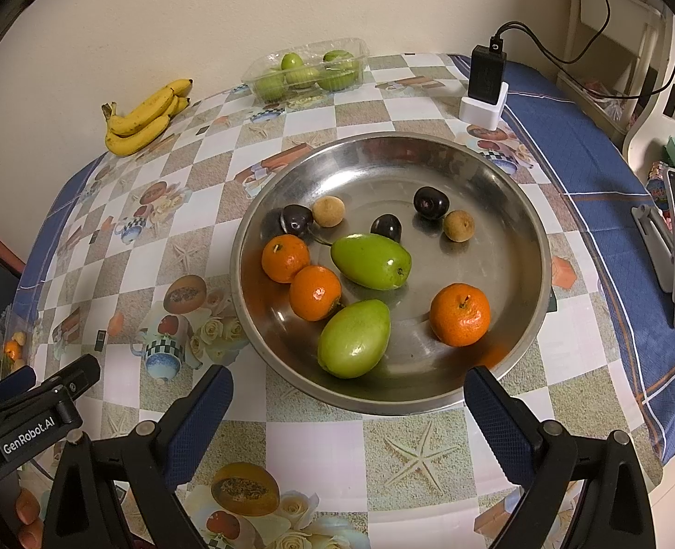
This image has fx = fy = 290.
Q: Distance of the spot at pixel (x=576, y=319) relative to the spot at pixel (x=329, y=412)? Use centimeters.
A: 20.1cm
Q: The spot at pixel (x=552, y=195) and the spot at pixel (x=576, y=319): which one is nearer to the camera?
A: The spot at pixel (x=576, y=319)
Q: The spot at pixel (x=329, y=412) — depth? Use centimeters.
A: 17.1cm
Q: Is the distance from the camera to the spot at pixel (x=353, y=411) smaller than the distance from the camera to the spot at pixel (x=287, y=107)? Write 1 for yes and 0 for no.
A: 1
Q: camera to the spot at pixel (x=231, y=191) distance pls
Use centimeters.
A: 28.9cm
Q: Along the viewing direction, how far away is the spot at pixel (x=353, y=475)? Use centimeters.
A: 14.4cm
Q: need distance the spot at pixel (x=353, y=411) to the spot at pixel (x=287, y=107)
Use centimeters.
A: 39.3cm
